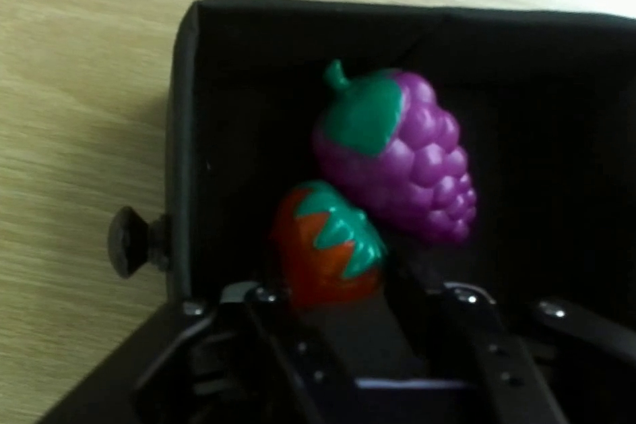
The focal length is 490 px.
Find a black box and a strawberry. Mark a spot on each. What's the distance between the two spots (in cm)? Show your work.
Black box: at (182, 137), depth ≈ 13.7 cm
Strawberry: at (316, 255), depth ≈ 16.0 cm
Gap across the image ≈ 5.3 cm
Depth gap = 16.0 − 13.7 = 2.3 cm
Total distance = √(gap across the image² + depth gap²) = √(5.3² + 2.3²) = 5.8 cm
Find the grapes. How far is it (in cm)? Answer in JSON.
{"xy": [411, 164], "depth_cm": 16.1}
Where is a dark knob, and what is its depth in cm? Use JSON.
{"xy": [128, 242], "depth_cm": 15.8}
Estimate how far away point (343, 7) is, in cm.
14.3
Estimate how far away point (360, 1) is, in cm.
21.7
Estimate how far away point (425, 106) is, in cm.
15.9
